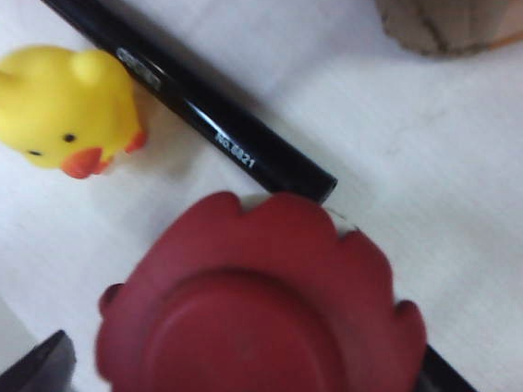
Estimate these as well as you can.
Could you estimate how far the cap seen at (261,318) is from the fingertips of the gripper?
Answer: 2.7 cm.
